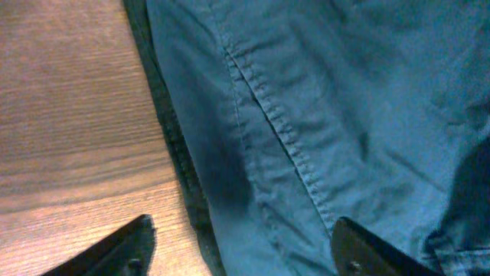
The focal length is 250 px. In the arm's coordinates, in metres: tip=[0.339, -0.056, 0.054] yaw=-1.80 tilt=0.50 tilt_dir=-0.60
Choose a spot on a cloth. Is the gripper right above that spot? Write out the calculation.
Cloth: pixel (329, 91)
Where the gripper would land: (224, 197)
Gap right in the image: about 0.068 m
Gap up in the image: about 0.067 m
Image right, in the arm's axes = (cos(yaw), sin(yaw)) = (cos(-1.80), sin(-1.80)) = (-0.227, -0.974)
Image up, in the arm's axes = (-sin(yaw), cos(yaw)) = (0.974, -0.227)
Move = gap right * image right + gap up * image up = 0.068 * (-0.227, -0.974) + 0.067 * (0.974, -0.227) = (0.050, -0.081) m
Target = tip + move = (0.339, -0.056) + (0.050, -0.081) = (0.389, -0.137) m
Length of the move = sqrt(0.050^2 + (-0.081)^2) = 0.095 m
Lined up (within 0.02 m)? 0.095 >= 0.02, so no
